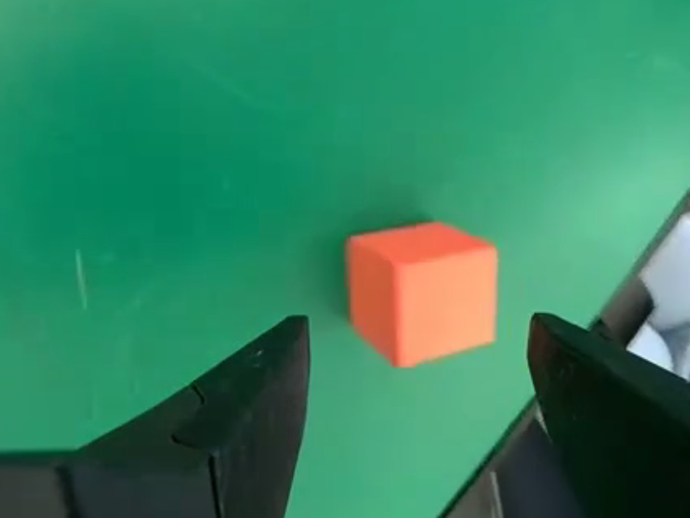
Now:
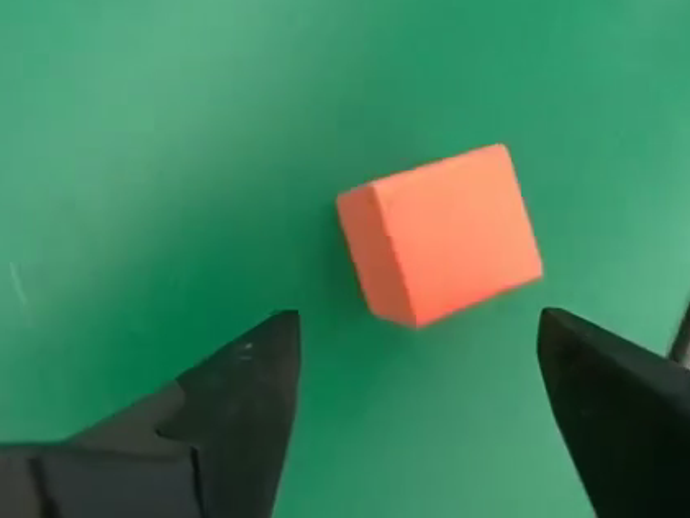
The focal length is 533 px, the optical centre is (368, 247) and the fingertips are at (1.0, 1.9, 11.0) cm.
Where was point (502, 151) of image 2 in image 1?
[493, 257]
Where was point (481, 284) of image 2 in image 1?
[452, 342]
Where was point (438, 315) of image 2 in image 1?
[419, 360]
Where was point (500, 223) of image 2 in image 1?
[477, 309]
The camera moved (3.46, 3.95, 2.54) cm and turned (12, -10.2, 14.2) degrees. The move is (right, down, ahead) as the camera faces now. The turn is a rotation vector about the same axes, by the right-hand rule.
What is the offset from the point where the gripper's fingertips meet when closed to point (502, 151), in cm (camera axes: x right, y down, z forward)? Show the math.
Same point in image 1: (493, 257)
Lens distortion: small
Without the rotation = (493, 257) rotated by (-12, 10.2, -14.2) degrees = (615, 328)
Parallax in y = 328 - 151 = 177 px
Pixels from centre = 328 - 247 = 81 px
Depth = (focal length * move down - pixels from centre * move ahead) / parallax = (533 * 3.95 - 81 * 2.54) / 177 = (2105.35 - 205.74) / 177 = 1899.61 / 177 = 10.7 cm
Right of the camera = (x - centre x) * depth / focal length = (502 - 368) * 10.7 / 533 = 2.7 cm
Down from the camera = (y - centre y) * depth / focal length = (151 - 247) * 10.7 / 533 = -1.9 cm
Offset = (right, down, depth) - fingertips = (2.7, -1.9, 10.7) - (1.0, 1.9, 11.0) = (1.7, -3.8, -0.3) cm
If I closed now, would that point be between the fingertips? no
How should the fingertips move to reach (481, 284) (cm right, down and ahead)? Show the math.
Same point in image 1: (452, 342)
Lens distortion: small
Without the rotation = (452, 342) rotated by (-12, 10.2, -14.2) degrees = (599, 431)
Parallax in y = 431 - 284 = 147 px
Pixels from centre = 431 - 247 = 184 px
Depth = (focal length * move down - pixels from centre * move ahead) / parallax = (533 * 3.95 - 184 * 2.54) / 147 = (2105.35 - 467.36) / 147 = 1637.99 / 147 = 11.1 cm
Right of the camera = (x - centre x) * depth / focal length = (481 - 368) * 11.1 / 533 = 2.4 cm
Down from the camera = (y - centre y) * depth / focal length = (284 - 247) * 11.1 / 533 = 0.8 cm
Offset = (right, down, depth) - fingertips = (2.4, 0.8, 11.1) - (1.0, 1.9, 11.0) = (1.4, -1.1, 0.1) cm
If I closed now, would that point be between the fingertips? maybe
